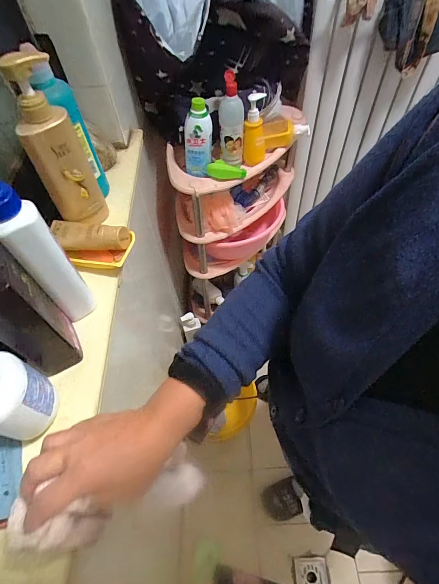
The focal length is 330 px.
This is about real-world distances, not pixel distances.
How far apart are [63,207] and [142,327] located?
75.1 cm

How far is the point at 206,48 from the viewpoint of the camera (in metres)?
0.66

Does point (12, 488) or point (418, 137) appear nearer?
point (418, 137)

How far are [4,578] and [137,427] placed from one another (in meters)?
0.19

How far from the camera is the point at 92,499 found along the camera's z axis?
29.2 centimetres

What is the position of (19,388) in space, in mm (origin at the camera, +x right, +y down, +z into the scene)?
(-199, 96, 325)

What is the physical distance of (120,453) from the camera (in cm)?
30.5

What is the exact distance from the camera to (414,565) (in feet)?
0.69

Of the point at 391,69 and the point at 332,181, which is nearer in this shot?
the point at 391,69

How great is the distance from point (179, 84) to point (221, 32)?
0.470 ft

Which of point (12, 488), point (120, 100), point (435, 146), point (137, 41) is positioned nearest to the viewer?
point (435, 146)

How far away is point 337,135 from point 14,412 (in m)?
1.09

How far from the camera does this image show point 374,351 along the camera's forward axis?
233mm

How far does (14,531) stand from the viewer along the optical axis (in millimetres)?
286

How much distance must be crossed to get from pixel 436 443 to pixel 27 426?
0.37m

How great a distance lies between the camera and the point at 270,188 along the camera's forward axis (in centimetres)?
108.2

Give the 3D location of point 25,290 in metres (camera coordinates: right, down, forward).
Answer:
(-0.193, -0.002, 0.325)

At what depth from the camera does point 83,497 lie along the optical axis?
28.9 centimetres

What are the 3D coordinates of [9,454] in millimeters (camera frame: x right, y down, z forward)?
(-229, 178, 357)

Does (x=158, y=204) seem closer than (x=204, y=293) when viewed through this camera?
Yes

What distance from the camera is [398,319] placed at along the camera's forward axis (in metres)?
0.22

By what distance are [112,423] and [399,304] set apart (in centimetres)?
27.9

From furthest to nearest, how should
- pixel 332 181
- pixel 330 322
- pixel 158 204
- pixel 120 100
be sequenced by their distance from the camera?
pixel 332 181
pixel 158 204
pixel 120 100
pixel 330 322
